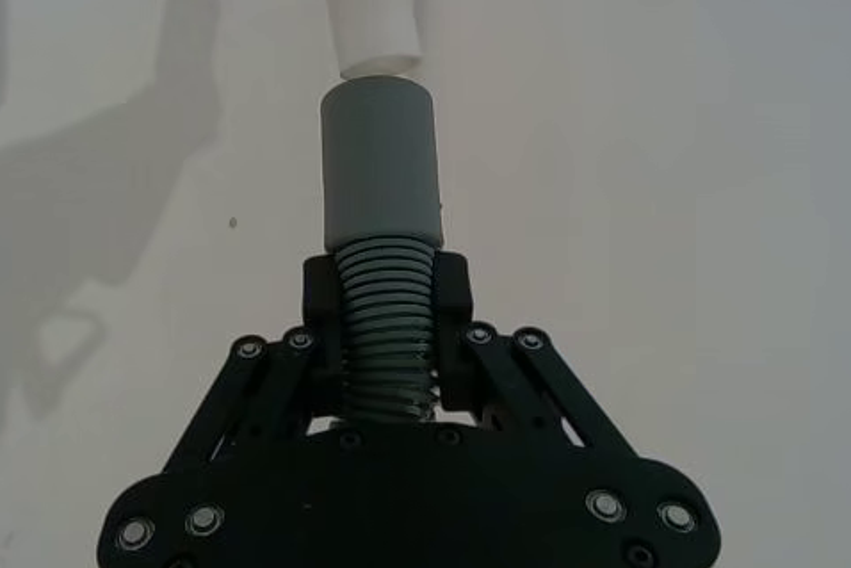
* **object width the cuff at (381, 164) (inches):** 1
